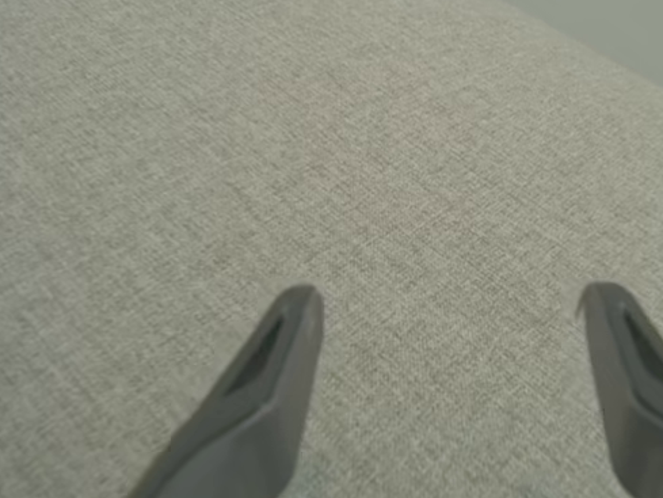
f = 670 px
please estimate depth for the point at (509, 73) 24.0 centimetres or so.
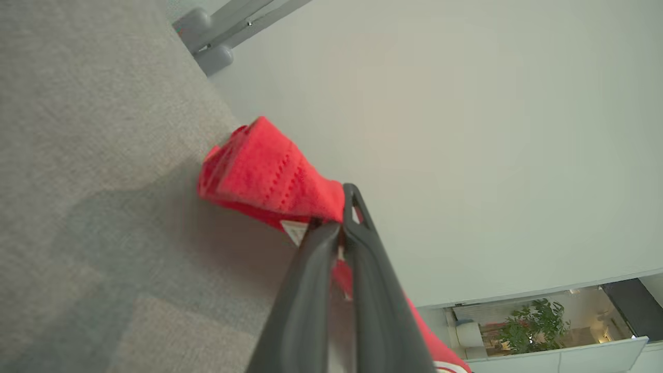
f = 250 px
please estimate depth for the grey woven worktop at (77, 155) 10.6 centimetres or so.
